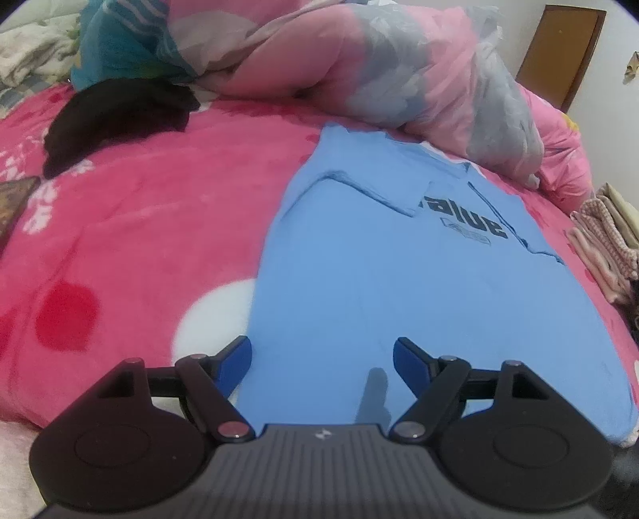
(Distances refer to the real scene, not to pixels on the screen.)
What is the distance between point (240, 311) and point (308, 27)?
406 millimetres

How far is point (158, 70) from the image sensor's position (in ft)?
1.291

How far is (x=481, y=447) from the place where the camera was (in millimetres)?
50

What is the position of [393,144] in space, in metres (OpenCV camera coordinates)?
(0.125, -0.216, 0.467)

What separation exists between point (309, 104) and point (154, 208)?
0.417 meters

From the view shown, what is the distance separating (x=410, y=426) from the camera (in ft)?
0.200

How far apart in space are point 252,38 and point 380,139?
26.9 cm

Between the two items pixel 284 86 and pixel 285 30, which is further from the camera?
pixel 284 86

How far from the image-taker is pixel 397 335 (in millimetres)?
192

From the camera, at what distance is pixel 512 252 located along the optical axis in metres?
0.337

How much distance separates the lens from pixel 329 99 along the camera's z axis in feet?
1.554

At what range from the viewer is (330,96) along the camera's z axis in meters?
0.466

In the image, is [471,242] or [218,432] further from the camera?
[471,242]

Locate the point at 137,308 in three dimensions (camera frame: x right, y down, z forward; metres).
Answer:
(-0.106, 0.022, 0.150)

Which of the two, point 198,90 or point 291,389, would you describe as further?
point 198,90

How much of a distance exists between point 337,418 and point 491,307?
184 millimetres

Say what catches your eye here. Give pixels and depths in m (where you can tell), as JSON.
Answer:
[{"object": "black garment", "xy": [120, 120], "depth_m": 0.250}, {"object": "brown door", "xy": [560, 51]}, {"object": "pink blanket", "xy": [139, 239], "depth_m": 0.179}, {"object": "teal cloth", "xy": [120, 40]}, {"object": "light blue T-shirt", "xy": [399, 287], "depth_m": 0.226}]

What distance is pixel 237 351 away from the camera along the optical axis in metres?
0.117
